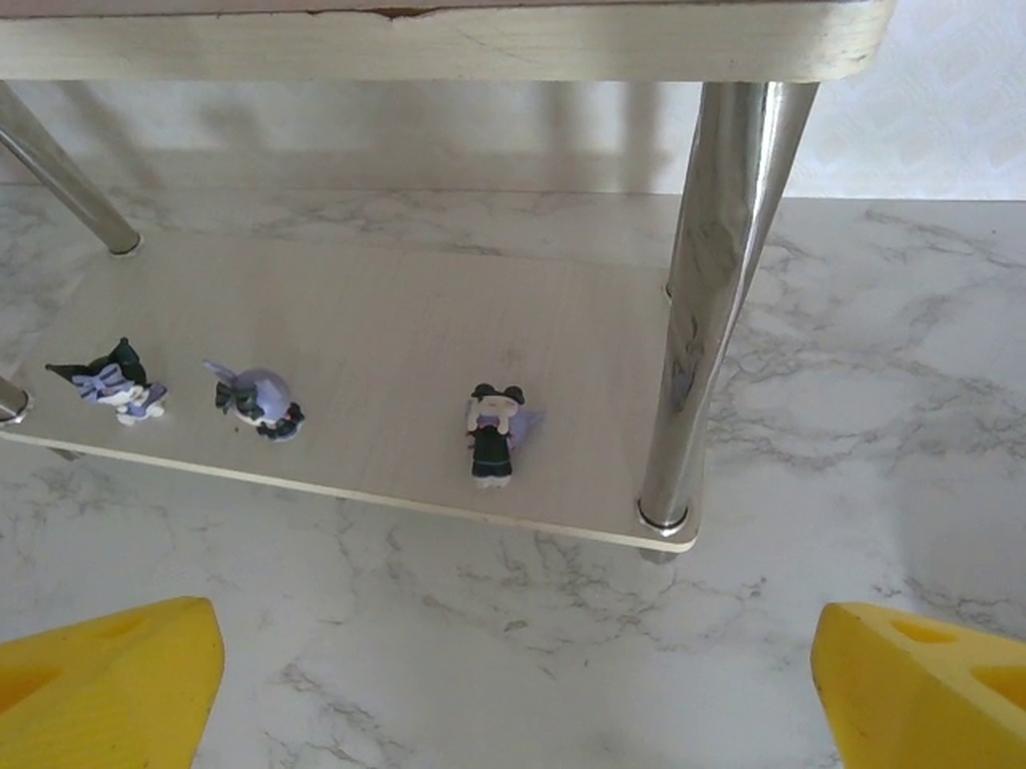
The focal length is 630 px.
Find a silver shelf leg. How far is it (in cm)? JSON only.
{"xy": [749, 120], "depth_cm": 13.4}
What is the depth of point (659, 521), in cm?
34.4
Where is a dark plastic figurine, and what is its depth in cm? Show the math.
Pixel: (258, 396)
Edges: (203, 364), (300, 424)
Size in pixels = √((300 - 203)² + (424 - 364)²) = 114 px
Real size ≈ 6.7 cm
Depth = focal length · real size / size in pixels = 630 · 6.7 / 114 = 37.0 cm
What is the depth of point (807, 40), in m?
0.113
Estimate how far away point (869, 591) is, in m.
0.380
